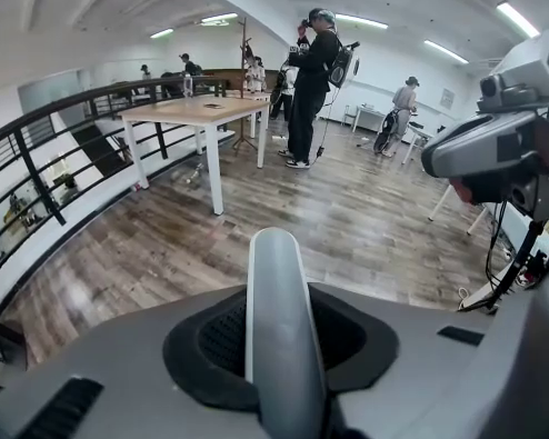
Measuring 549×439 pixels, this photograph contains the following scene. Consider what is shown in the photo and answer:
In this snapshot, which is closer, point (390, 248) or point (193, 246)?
point (193, 246)

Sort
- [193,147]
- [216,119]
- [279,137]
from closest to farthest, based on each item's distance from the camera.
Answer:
[216,119], [193,147], [279,137]

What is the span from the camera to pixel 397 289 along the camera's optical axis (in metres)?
0.964

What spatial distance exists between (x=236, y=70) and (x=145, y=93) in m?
3.159

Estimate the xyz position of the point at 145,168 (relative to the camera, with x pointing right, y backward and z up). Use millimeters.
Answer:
(-1419, -1517, 529)

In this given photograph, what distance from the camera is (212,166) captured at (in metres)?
1.009

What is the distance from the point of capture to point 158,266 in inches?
36.28

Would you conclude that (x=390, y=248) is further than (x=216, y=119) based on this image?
Yes

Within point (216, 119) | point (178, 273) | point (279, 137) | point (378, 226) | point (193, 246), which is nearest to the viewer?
point (216, 119)

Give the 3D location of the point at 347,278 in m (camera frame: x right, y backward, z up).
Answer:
(0.466, -1.020, -0.388)

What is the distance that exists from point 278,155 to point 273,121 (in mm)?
2217

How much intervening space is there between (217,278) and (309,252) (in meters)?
0.618

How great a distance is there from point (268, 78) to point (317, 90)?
458.5 cm

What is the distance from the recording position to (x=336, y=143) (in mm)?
3040

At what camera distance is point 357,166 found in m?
2.364

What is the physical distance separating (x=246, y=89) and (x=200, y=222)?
2.872 m

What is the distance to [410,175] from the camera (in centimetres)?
248.5

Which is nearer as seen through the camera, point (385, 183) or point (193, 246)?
point (193, 246)

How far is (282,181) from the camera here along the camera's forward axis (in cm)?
176.4

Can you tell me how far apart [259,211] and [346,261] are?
2.525 feet

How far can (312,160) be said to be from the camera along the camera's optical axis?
7.437ft

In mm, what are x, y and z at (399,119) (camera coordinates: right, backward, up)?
(2523, -2540, 1953)

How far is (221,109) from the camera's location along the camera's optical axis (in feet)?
3.101
